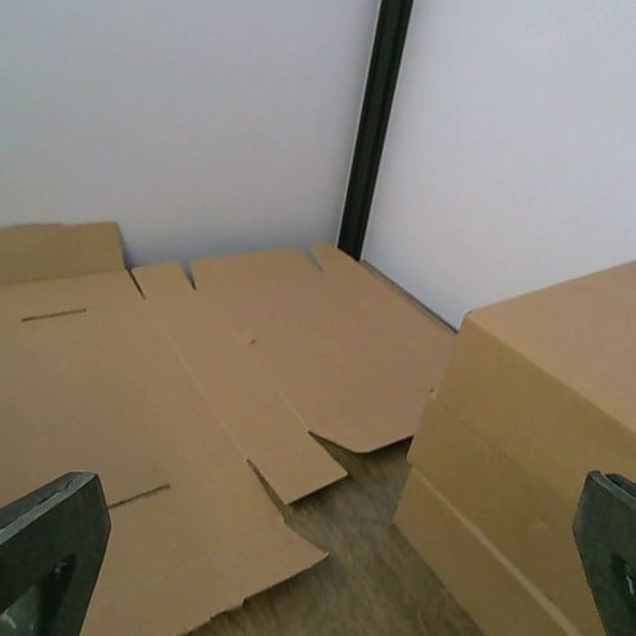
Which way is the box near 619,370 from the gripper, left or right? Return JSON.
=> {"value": "right"}
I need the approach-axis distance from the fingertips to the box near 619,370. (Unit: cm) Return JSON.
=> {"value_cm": 15.1}
